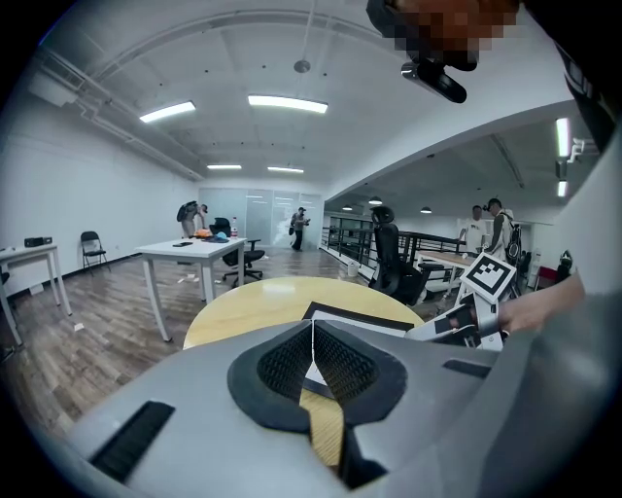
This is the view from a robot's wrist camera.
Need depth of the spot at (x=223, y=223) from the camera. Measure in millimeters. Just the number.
2237

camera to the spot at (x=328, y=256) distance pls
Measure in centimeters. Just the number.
485.4

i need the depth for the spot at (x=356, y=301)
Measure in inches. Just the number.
18.1

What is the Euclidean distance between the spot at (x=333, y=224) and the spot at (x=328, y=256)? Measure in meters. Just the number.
1.678

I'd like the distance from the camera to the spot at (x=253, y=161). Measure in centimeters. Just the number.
511.5

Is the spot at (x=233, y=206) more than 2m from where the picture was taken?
Yes

